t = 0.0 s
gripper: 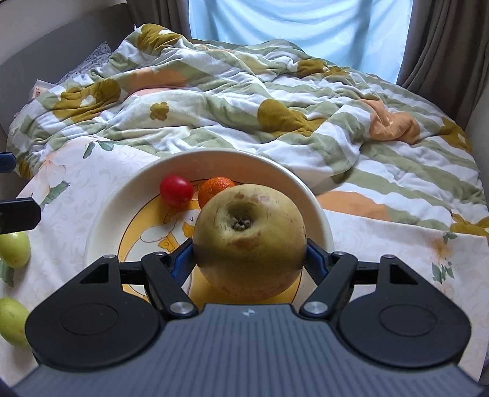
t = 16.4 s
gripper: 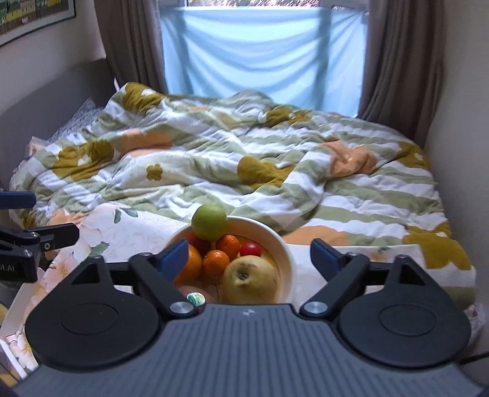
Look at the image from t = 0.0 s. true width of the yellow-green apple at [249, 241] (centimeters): 5.8
